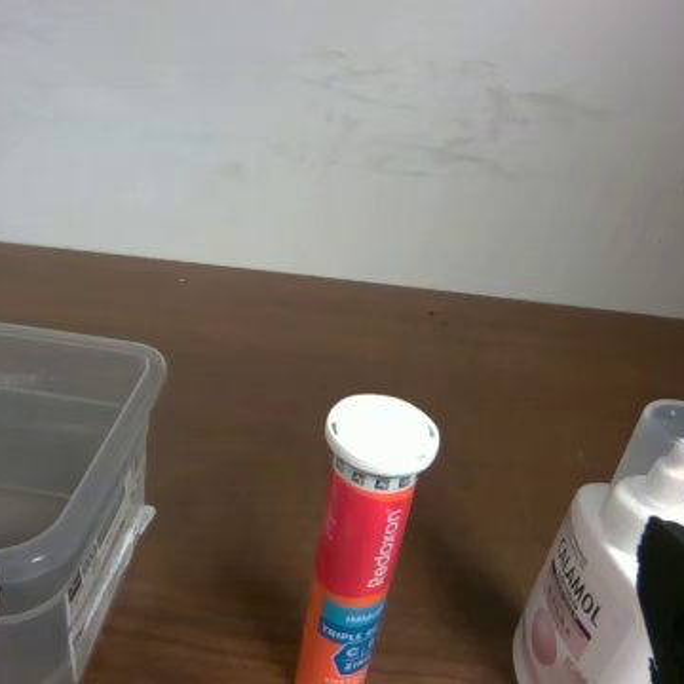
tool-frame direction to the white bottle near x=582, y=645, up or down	down
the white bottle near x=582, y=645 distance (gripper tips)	177 millimetres
